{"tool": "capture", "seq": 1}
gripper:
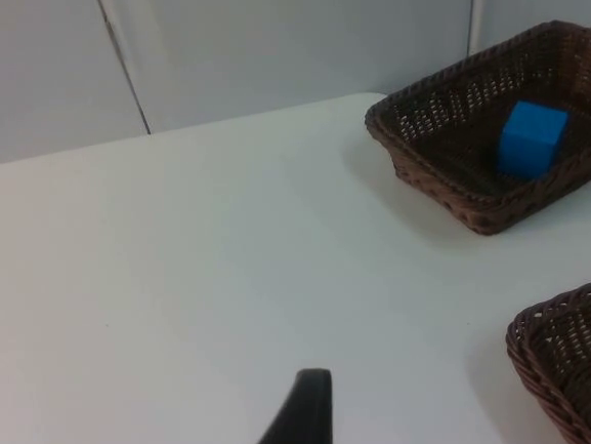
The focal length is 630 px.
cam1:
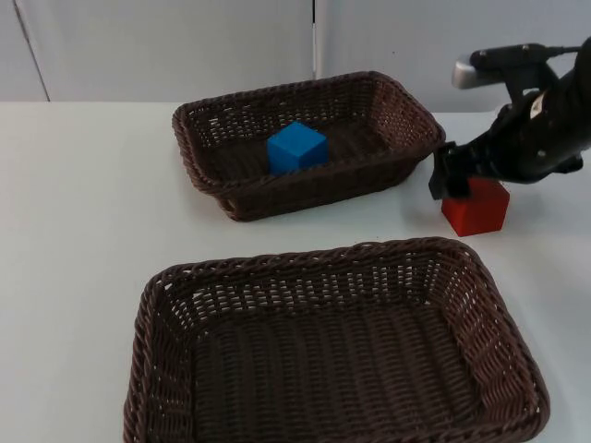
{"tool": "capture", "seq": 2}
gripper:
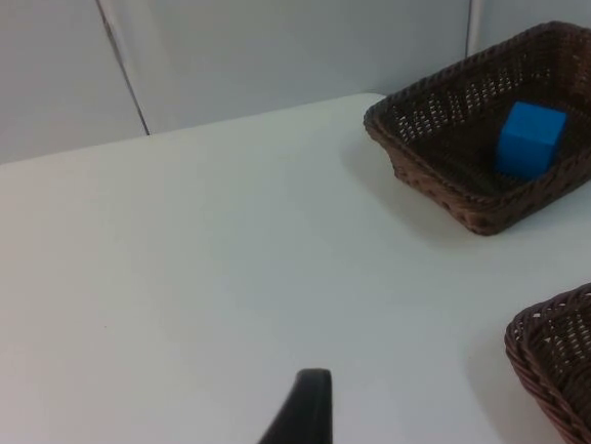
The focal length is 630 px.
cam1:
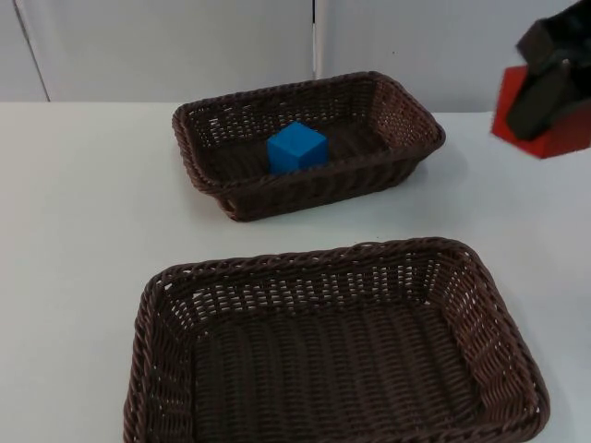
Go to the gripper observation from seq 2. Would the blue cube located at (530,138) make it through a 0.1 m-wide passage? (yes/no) Yes
